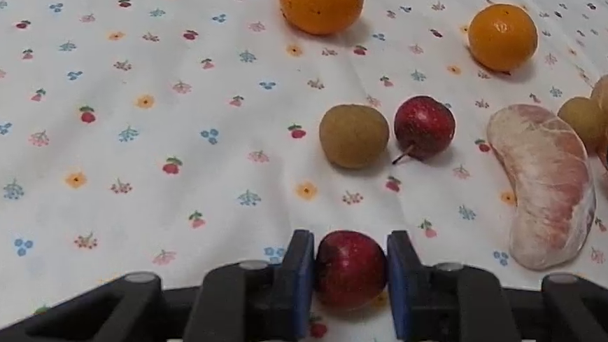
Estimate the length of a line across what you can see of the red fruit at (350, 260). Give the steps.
Real size ≈ 2.4 cm
Endpoints: (350, 231), (350, 310)
Size in the image = 310 - 231 = 79 px
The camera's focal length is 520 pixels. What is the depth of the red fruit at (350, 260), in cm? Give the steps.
Distance from the camera = focal length · real size / size in the image = 520 · 2.4 / 79 = 15.8 cm
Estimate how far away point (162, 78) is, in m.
0.220
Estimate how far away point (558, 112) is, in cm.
26.0
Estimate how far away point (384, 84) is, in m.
0.258
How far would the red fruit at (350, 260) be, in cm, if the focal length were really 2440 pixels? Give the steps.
Distance from the camera = focal length · real size / size in the image = 2440 · 2.4 / 79 = 74.1 cm
